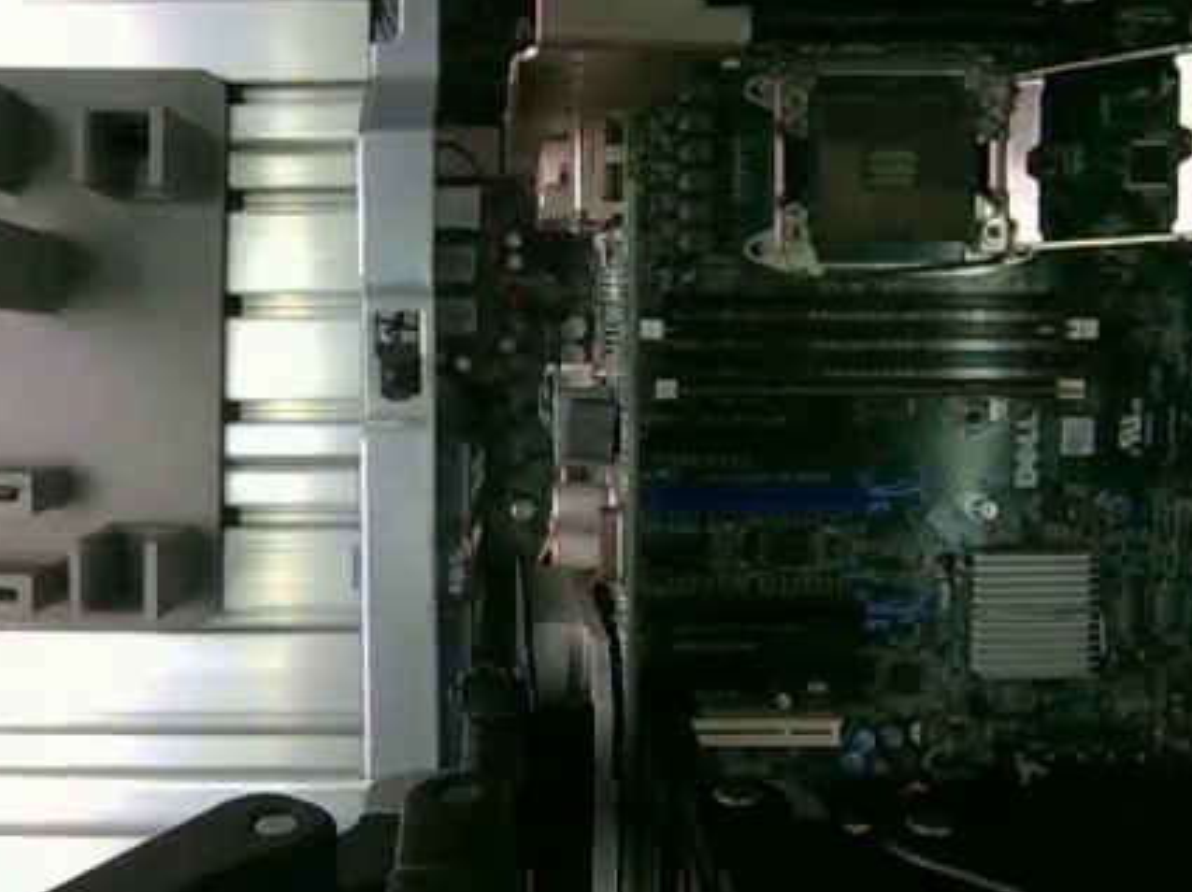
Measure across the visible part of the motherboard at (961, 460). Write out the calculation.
True span ~ 25.5 cm
Endpoints: (950, 54), (970, 769)
Span in the image = sqrt((970 - 950)**2 + (769 - 54)**2) = 715 px
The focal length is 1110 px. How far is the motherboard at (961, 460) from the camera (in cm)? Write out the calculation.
Depth = focal length * true span / span in the image = 1110 * 25.5 / 715 = 39.6 cm
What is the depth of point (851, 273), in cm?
39.0
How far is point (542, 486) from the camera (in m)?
0.393
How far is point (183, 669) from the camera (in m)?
0.417
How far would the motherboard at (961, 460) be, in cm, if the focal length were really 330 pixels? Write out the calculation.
Depth = focal length * true span / span in the image = 330 * 25.5 / 715 = 11.8 cm
